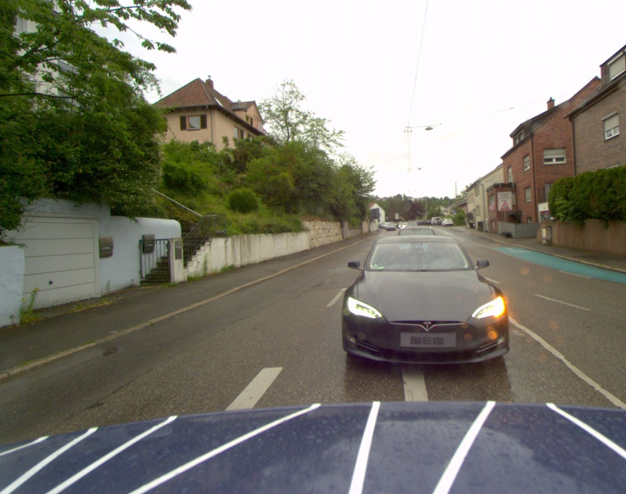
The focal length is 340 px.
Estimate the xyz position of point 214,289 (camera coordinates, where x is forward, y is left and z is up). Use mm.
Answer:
(11228, 2837, -1283)

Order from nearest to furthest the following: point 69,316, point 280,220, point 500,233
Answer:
point 69,316
point 280,220
point 500,233

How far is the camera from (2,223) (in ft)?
23.5

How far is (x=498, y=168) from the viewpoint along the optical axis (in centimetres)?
3918

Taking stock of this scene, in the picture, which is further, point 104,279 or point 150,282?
point 150,282

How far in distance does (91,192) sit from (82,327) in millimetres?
3899

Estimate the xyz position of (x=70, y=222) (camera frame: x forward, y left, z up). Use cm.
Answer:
(998, 596, 68)

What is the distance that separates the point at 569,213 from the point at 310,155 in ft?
66.7

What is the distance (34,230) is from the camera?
906 cm

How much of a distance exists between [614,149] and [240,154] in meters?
24.2

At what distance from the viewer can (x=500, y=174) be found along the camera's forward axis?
39.4 m

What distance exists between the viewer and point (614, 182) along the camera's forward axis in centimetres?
1159

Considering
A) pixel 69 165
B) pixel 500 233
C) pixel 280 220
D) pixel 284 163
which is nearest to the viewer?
pixel 69 165

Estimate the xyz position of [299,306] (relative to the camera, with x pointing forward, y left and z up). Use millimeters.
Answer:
(8083, 219, -1353)

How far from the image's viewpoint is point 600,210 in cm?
1266

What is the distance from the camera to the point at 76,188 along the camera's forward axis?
10015 mm

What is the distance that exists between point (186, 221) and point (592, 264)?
16296 mm

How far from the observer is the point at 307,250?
962 inches

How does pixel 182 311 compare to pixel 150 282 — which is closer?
pixel 182 311

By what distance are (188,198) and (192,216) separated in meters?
1.90

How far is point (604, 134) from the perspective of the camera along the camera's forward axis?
52.8 ft

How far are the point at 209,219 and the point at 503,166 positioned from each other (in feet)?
128
